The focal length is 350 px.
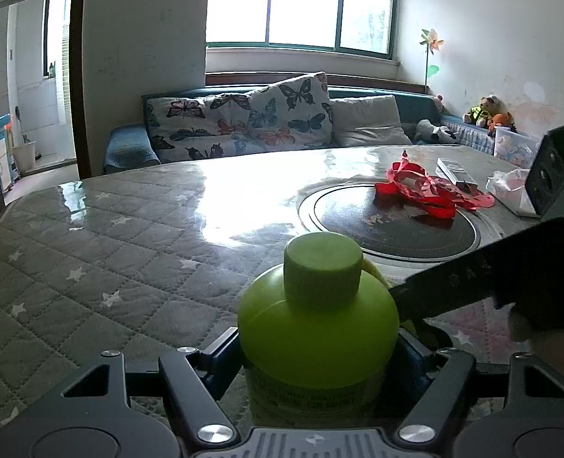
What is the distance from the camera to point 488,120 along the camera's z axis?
2.204 m

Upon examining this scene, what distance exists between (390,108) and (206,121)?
1299mm

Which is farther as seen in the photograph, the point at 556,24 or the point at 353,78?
the point at 353,78

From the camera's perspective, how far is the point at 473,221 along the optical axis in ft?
1.492

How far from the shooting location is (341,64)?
2.894 metres

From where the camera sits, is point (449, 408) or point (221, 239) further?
point (221, 239)

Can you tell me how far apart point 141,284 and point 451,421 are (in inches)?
11.53

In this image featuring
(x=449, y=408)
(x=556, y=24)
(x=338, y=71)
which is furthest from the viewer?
(x=338, y=71)

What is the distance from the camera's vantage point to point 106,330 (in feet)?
0.798

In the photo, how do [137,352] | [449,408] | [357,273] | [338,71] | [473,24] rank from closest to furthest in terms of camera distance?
[449,408], [357,273], [137,352], [473,24], [338,71]

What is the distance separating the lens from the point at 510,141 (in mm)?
1940

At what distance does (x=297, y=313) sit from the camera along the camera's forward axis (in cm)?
10.9

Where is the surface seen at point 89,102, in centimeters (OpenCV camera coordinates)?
(-114.7, -75.6, 172.1)

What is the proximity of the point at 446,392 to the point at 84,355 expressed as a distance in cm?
24.7

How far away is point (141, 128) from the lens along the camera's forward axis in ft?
5.455

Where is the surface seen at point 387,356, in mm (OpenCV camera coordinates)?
(36, 44, 109)

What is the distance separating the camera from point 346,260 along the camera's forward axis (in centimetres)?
10.6

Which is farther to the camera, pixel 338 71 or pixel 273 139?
pixel 338 71

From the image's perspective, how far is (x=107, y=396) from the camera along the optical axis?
71mm

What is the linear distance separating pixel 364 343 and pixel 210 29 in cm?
300.9

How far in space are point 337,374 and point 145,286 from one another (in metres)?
0.244

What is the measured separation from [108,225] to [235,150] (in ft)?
4.827

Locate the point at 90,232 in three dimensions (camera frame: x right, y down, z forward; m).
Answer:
(-0.243, 0.001, 0.391)
